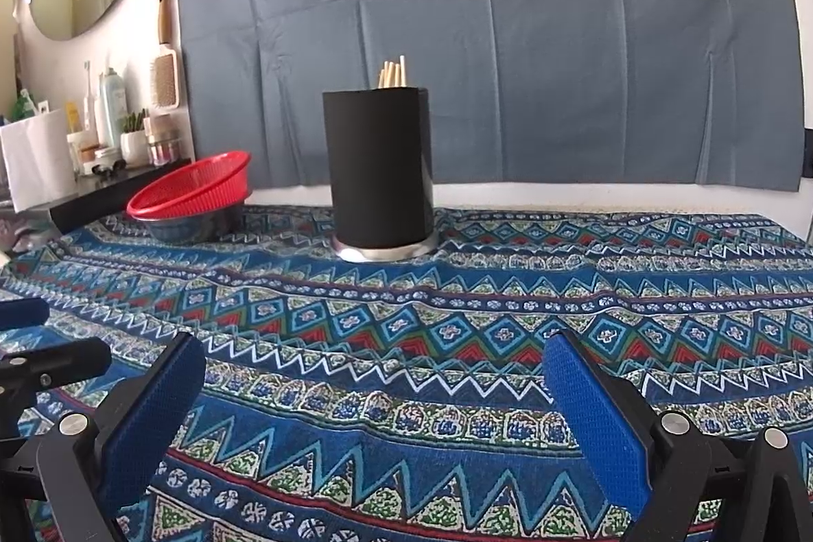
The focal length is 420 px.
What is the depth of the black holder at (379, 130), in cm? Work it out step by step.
Actual span ~ 10.1 cm
Edge pixels: (330, 178), (432, 171)
Span in pixels = sqrt((432 - 330)**2 + (178 - 171)**2) = 102 px
Distance = focal length * actual span / span in pixels = 420 * 10.1 / 102 = 41.6 cm
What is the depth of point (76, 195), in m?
0.574
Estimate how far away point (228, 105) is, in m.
0.748
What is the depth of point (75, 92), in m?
0.831
